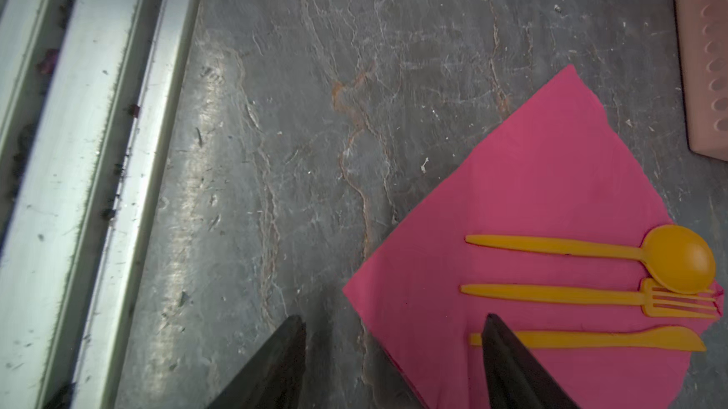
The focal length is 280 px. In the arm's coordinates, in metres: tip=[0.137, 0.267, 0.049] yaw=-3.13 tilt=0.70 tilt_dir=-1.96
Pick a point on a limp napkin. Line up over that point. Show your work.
Limp napkin: at (541, 179)
Spot straight below the gripper: (362, 305)
Gap right in the picture ~ 0.110 m
Gap up in the picture ~ 0.060 m
Picture right, in the arm's axes = (cos(yaw), sin(yaw)) = (cos(-3.13), sin(-3.13)) = (-1.000, -0.012)
Picture up, in the arm's axes = (-sin(yaw), cos(yaw)) = (0.012, -1.000)
Move = gap right * picture right + gap up * picture up = 0.110 * (-1.000, -0.012) + 0.060 * (0.012, -1.000) = (-0.109, -0.061) m
Target = tip + move = (0.137, 0.267) + (-0.109, -0.061) = (0.028, 0.206) m
Distance to move = sqrt((-0.109)**2 + (-0.061)**2) = 0.125 m
Lined up already (within 0.02 m)? 0.125 >= 0.02, so no
